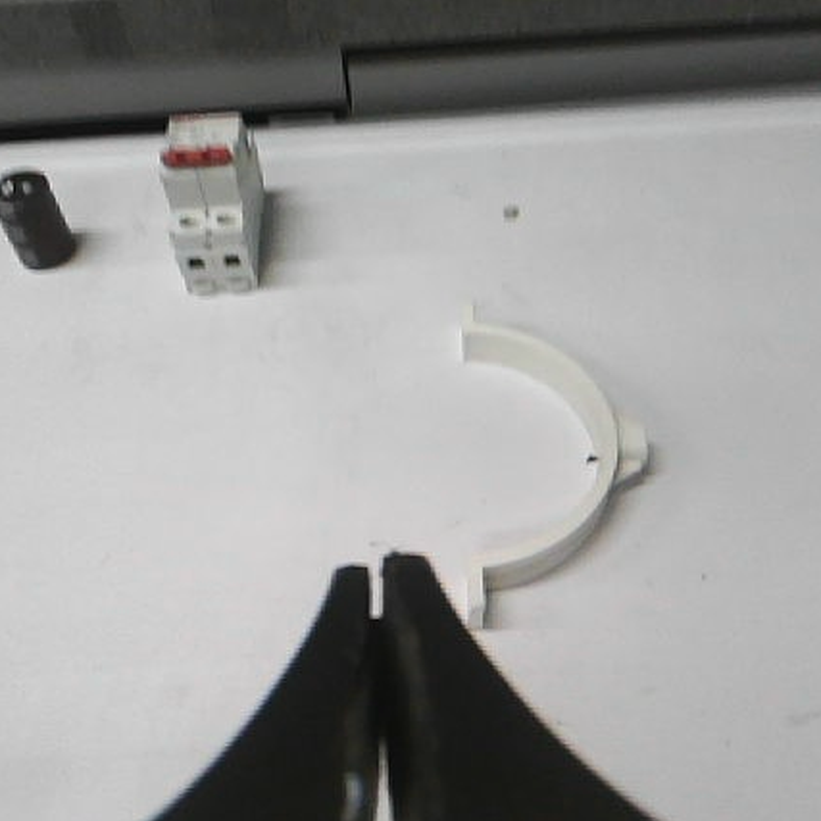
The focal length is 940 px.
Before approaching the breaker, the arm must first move 79 millimetres left and 12 millimetres up.
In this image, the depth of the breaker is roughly 429 millimetres.
